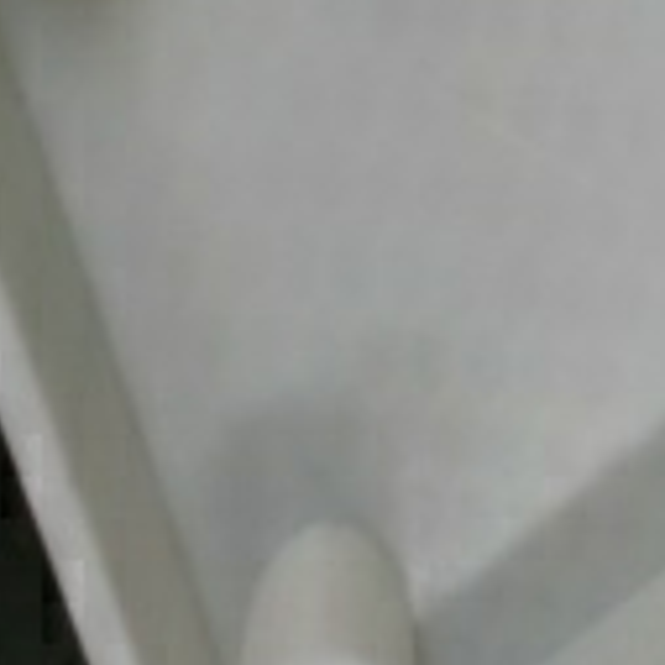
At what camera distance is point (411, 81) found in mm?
141

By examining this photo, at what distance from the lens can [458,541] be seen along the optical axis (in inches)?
6.17

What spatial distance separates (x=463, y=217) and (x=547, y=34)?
2.3 cm

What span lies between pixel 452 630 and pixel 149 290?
0.068 metres

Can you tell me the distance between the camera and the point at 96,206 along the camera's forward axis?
0.145 m

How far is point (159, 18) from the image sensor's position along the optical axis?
140 millimetres

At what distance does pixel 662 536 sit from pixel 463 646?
0.040 metres

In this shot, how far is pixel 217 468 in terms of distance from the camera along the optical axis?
0.508 feet

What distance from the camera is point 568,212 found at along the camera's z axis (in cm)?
14.5

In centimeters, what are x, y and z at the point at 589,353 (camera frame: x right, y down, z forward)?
(4.7, 0.2, 15.0)

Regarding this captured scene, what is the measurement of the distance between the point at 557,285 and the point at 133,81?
3.03 inches

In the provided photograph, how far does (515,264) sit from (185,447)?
0.207 feet

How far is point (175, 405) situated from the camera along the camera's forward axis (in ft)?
0.500

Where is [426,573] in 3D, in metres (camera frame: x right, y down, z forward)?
(0.018, 0.026, 0.158)

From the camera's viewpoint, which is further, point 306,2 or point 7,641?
point 7,641

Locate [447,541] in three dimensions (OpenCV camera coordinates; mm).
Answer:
(22, 22, 157)

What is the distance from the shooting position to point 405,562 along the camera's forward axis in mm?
158

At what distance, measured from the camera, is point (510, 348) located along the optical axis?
0.491 ft

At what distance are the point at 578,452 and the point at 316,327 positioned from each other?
2.01 inches
